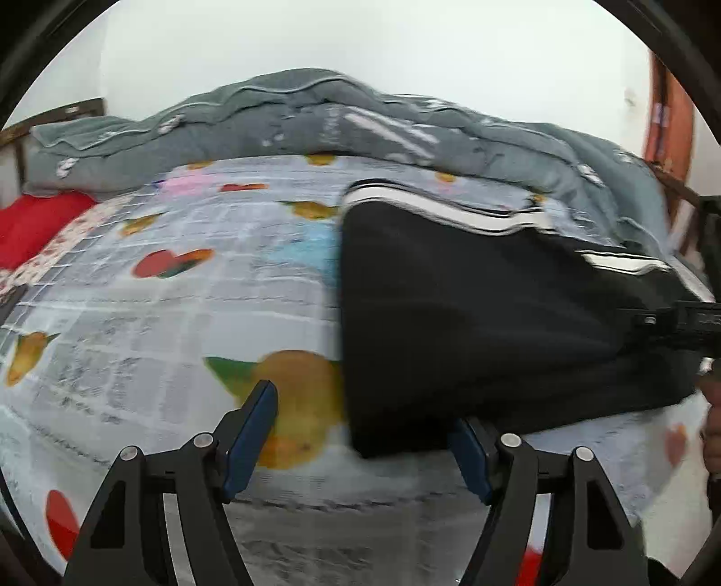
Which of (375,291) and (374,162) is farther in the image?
(374,162)

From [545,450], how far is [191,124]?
721 millimetres

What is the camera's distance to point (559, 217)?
0.469m

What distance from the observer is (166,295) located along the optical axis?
0.168 meters

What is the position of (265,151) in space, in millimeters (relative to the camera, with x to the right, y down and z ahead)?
(-179, -321, 461)

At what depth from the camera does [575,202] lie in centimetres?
47.6

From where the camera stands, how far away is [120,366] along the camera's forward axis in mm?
117

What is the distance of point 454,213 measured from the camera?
0.788 ft

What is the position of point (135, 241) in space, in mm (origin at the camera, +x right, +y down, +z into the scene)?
(-250, -82, 234)

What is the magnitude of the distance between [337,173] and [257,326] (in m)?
0.374

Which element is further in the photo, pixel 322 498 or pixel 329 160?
pixel 329 160

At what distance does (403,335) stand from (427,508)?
0.254 feet

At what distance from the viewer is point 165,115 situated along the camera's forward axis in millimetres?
377

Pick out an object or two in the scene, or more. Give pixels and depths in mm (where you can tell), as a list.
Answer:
- grey quilt [316,122]: 424 mm
- fruit-print bedsheet [158,316]: 150 mm
- black pants [473,316]: 131 mm
- red pillow [36,226]

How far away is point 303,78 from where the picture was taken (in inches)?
16.59

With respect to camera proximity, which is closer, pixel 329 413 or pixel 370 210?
pixel 329 413

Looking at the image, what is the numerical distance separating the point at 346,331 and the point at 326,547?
3.86 inches

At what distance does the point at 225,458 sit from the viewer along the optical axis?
0.066 meters
